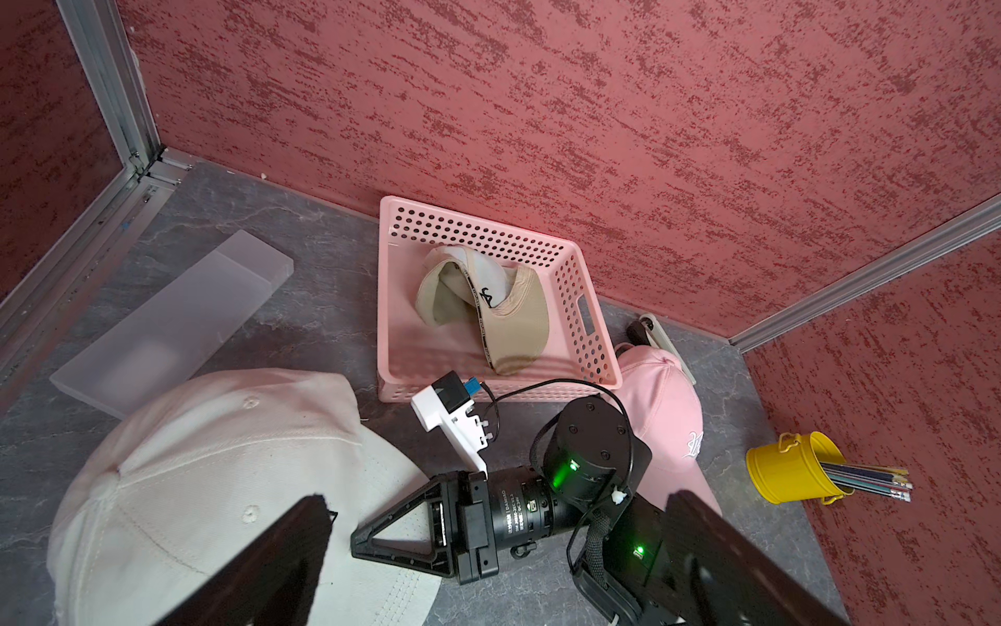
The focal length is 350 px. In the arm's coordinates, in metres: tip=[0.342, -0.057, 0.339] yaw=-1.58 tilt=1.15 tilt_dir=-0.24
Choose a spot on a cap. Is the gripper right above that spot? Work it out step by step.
Cap: at (206, 478)
Spot straight below the gripper: (344, 564)
Gap right in the picture ≈ -0.109 m
Gap up in the picture ≈ 0.037 m
Picture right, in the arm's axes = (cos(yaw), sin(yaw)) = (cos(-1.58), sin(-1.58)) = (-0.009, -1.000)
Picture up, in the arm's axes = (-sin(yaw), cos(yaw)) = (1.000, -0.009)
Move = gap right * picture right + gap up * picture up = -0.109 * (-0.009, -1.000) + 0.037 * (1.000, -0.009) = (0.038, 0.109) m
Goal = tip + move = (0.342, -0.057) + (0.038, 0.109) = (0.380, 0.052) m
Length of the move = sqrt(0.038^2 + 0.109^2) = 0.115 m
Lined up (within 0.02 m)? 0.115 >= 0.02, so no
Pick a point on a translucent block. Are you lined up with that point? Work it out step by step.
Translucent block: at (173, 319)
Spot straight below the gripper: (344, 564)
Gap right in the picture ≈ -0.208 m
Gap up in the picture ≈ 0.185 m
Picture right, in the arm's axes = (cos(yaw), sin(yaw)) = (cos(-1.58), sin(-1.58)) = (-0.009, -1.000)
Picture up, in the arm's axes = (-sin(yaw), cos(yaw)) = (1.000, -0.009)
Move = gap right * picture right + gap up * picture up = -0.208 * (-0.009, -1.000) + 0.185 * (1.000, -0.009) = (0.187, 0.206) m
Goal = tip + move = (0.342, -0.057) + (0.187, 0.206) = (0.529, 0.149) m
Length of the move = sqrt(0.187^2 + 0.206^2) = 0.278 m
Lined up (within 0.02 m)? 0.278 >= 0.02, so no
